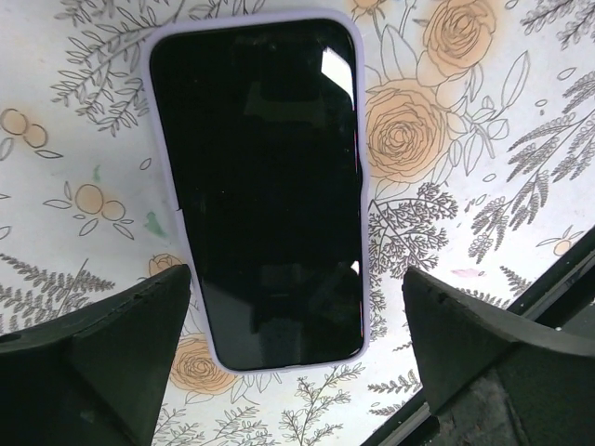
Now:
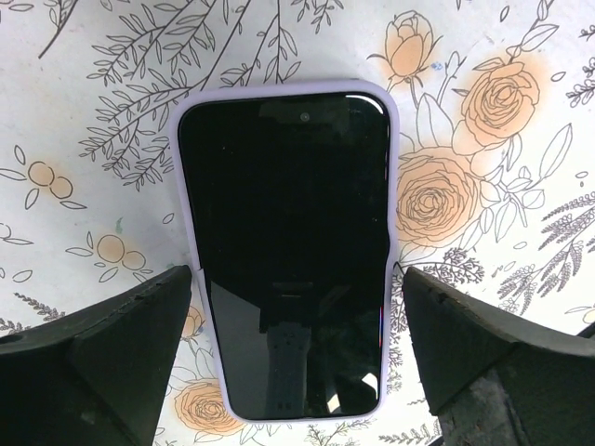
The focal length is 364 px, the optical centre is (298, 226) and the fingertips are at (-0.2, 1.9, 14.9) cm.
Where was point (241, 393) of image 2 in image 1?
[228, 343]
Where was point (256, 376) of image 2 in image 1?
[242, 324]
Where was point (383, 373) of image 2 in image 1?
[366, 314]
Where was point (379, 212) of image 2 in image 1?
[350, 143]
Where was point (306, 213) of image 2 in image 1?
[280, 146]
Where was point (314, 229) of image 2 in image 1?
[289, 162]
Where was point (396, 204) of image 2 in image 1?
[367, 140]
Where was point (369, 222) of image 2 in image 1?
[342, 153]
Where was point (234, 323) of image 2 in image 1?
[217, 271]
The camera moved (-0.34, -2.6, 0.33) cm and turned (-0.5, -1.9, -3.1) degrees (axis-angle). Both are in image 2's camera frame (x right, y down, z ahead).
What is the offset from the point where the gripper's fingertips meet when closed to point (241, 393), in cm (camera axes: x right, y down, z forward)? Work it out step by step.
Match in image 1: (228, 343)
Lens distortion: small
With the camera's turn undone = (228, 343) rotated by (0.5, 1.9, 3.1) degrees = (235, 335)
Disparity in y = 335 - 393 = -58 px
Pixels from centre = 335 - 226 = 109 px
Depth = (focal length * move down - pixels from centre * move ahead) / disparity = (364 * (-2.6) - 109 * 0.33) / (-58) = (-946.4 - 35.97) / (-58) = -982.37 / (-58) = 16.9 cm
Right of the camera = (x - centre x) * depth / focal length = (241 - 298) * 16.9 / 364 = -2.6 cm
Down from the camera = (y - centre y) * depth / focal length = (393 - 226) * 16.9 / 364 = 7.8 cm
Offset = (right, down, depth) - fingertips = (-2.6, 7.8, 16.9) - (-0.2, 1.9, 14.9) = (-2.4, 5.9, 2.0) cm
If I closed now, would that point be between the fingertips? no
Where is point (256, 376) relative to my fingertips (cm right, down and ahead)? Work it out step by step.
Match in image 1: (242, 324)
Lens distortion: small
With the camera's turn undone = (242, 324) rotated by (0.5, 1.9, 3.1) degrees = (249, 317)
Disparity in y = 317 - 376 = -59 px
Pixels from centre = 317 - 226 = 91 px
Depth = (focal length * move down - pixels from centre * move ahead) / disparity = (364 * (-2.6) - 91 * 0.33) / (-59) = (-946.4 - 30.03) / (-59) = -976.43 / (-59) = 16.5 cm
Right of the camera = (x - centre x) * depth / focal length = (256 - 298) * 16.5 / 364 = -1.9 cm
Down from the camera = (y - centre y) * depth / focal length = (376 - 226) * 16.5 / 364 = 6.8 cm
Offset = (right, down, depth) - fingertips = (-1.9, 6.8, 16.5) - (-0.2, 1.9, 14.9) = (-1.7, 4.9, 1.6) cm
If I closed now, would that point be between the fingertips? no
